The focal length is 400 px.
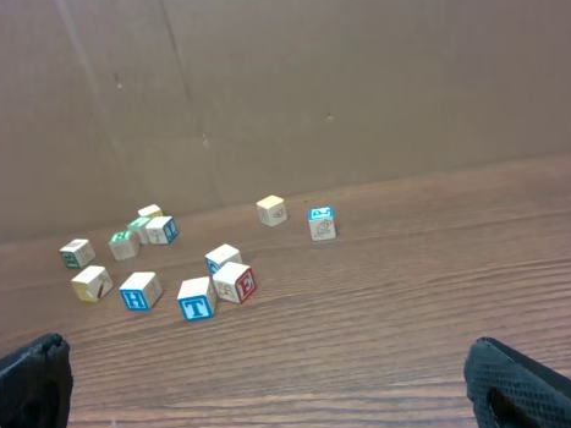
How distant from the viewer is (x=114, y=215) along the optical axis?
2.238 feet

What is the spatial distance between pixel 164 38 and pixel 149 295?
351mm

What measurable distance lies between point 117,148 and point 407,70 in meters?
0.451

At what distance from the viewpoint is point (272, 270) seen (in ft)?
1.501

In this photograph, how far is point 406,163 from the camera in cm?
61.0

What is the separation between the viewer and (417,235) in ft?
1.523

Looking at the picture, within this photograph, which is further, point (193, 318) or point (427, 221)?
point (427, 221)

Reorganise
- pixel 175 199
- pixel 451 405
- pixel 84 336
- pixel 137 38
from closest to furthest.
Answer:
pixel 451 405
pixel 84 336
pixel 137 38
pixel 175 199

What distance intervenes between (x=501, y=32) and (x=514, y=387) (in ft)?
1.882

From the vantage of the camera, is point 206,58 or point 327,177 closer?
point 206,58

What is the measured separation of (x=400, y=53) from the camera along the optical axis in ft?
1.769

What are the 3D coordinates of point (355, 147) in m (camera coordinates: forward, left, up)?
(0.602, -0.105, 0.101)

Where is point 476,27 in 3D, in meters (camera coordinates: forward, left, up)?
(0.521, -0.250, 0.245)

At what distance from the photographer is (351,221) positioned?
1.725ft

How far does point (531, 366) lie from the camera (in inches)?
3.04

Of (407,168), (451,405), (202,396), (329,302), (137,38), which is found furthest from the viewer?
(407,168)

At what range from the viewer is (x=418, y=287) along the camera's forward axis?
382 mm

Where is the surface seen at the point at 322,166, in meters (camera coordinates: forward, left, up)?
(0.619, -0.057, 0.073)

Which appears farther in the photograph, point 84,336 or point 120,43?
point 120,43

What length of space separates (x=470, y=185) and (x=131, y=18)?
0.518m

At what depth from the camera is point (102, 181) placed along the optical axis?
653 millimetres

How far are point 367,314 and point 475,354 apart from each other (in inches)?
10.90

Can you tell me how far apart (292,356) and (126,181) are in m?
0.448
